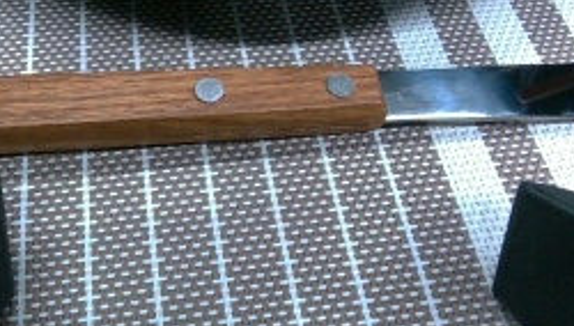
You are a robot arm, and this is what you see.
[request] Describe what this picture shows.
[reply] A utensil with a riveted wooden handle and a shiny metal blade or shaft lies across a woven, striped surface, with dark objects at the edges of the view.
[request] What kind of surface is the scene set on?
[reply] It is a woven brown and white surface with pale stripes.
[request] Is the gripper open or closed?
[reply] It looks open.
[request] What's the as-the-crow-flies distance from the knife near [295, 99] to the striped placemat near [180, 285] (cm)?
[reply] 4.4
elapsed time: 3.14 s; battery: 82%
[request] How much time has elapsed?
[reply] 3.14 s
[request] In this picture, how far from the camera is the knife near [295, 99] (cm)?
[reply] 10.4
